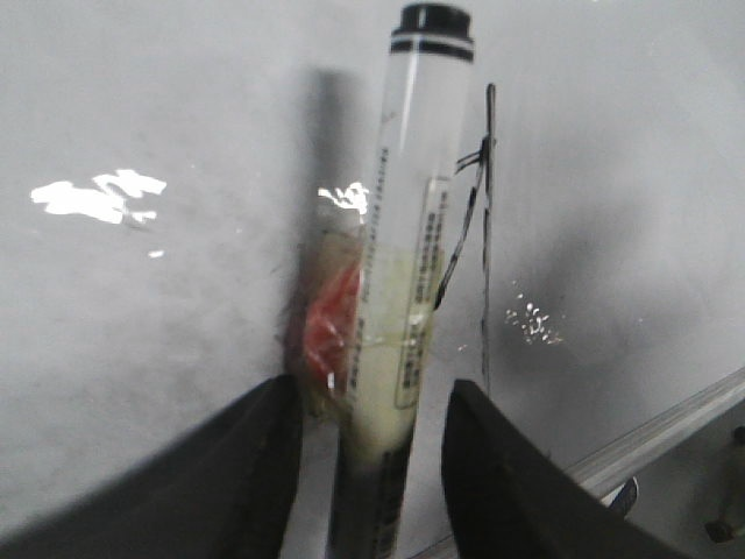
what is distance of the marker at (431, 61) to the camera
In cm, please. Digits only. 9.8
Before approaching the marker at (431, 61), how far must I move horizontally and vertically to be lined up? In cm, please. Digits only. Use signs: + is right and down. (1.0, -6.8)
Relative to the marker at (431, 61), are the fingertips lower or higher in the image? lower
